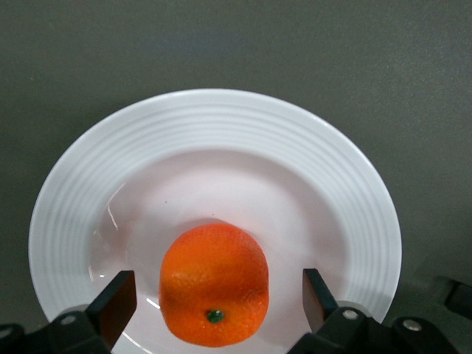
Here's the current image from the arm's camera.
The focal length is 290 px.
- How far ahead of the fingertips is the plate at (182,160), measured along the gripper's pointing direction? Use a full sentence.
- Projected onto the approach axis, the distance from the fingertips to the plate comes to 1.6 cm.
- Going by the picture from the wrist, should the gripper shift up or shift down to point at the plate? Use a full sentence.
- To point straight at the plate, the robot's hand shifts in its camera picture up.
- Must the jaws be moved left so they line up with the plate? Return a boolean.
- True
